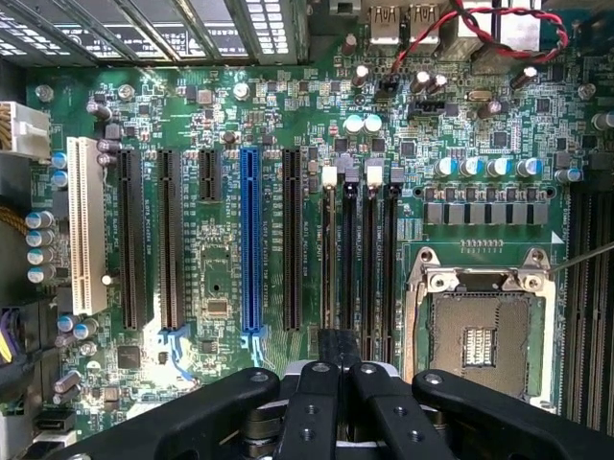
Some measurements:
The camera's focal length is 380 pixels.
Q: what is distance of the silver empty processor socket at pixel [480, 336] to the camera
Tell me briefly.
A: That's 7.6 inches.
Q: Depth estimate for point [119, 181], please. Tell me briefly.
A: 7.4 inches, roughly.
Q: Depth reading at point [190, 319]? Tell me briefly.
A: Roughly 7.8 inches.
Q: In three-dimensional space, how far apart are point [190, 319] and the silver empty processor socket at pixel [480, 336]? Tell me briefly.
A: 6.0 inches
